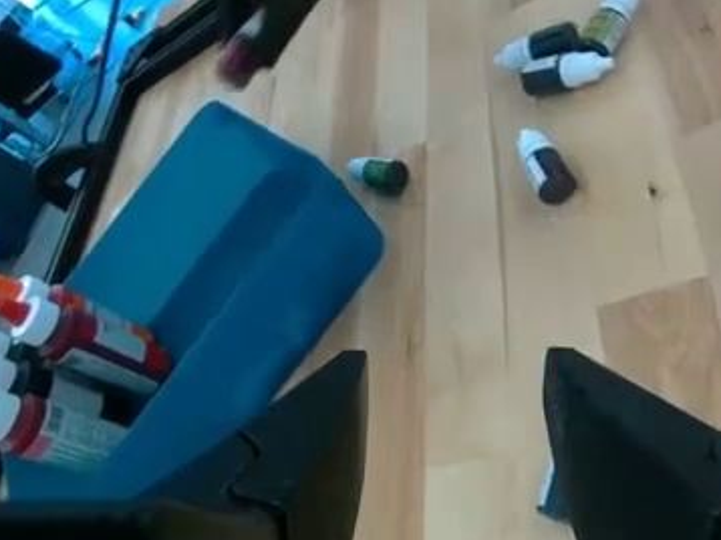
how far to the loose bottles at pixel (558,61) from the fingertips
[inches] Round it. Reply in plain English.
Answer: Looks like 11 inches.
